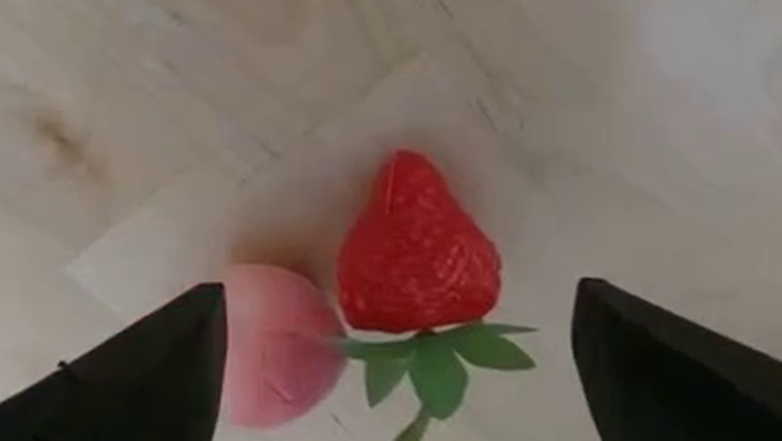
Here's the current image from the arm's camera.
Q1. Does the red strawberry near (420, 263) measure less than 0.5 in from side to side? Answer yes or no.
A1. No

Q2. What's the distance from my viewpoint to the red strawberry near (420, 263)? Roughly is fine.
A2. 13 cm

